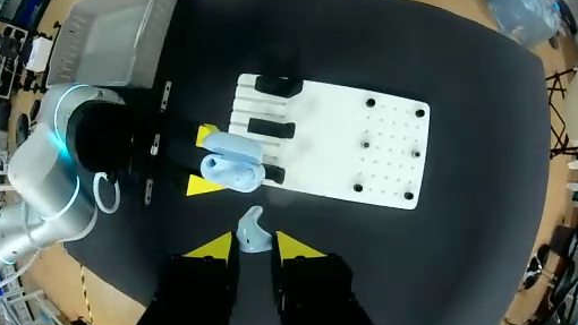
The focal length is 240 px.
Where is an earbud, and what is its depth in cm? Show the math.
Location: (253, 230)
Opposite edges: (235, 235), (262, 228)
Size in the image = √((262 - 235)² + (235 - 228)²) = 28 px
Real size ≈ 1.2 cm
Depth = focal length · real size / size in the image = 240 · 1.2 / 28 = 10.3 cm
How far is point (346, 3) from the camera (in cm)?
33.0
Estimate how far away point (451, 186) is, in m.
0.285
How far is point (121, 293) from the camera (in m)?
1.300
